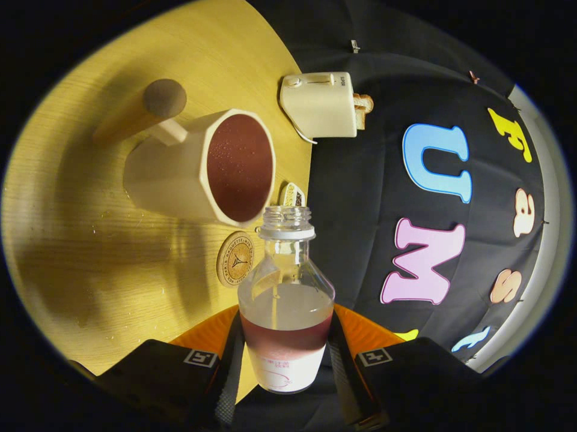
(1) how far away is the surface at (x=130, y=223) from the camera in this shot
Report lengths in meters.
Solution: ~0.153 meters
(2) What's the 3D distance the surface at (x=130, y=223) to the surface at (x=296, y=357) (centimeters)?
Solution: ~20.1 centimeters
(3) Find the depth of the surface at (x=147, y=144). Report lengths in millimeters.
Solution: ~127 millimeters
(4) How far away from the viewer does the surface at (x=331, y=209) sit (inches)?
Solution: ~25.2 inches
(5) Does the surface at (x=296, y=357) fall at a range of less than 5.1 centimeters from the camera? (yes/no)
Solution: no
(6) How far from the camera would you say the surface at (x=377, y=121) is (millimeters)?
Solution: ~584 millimeters
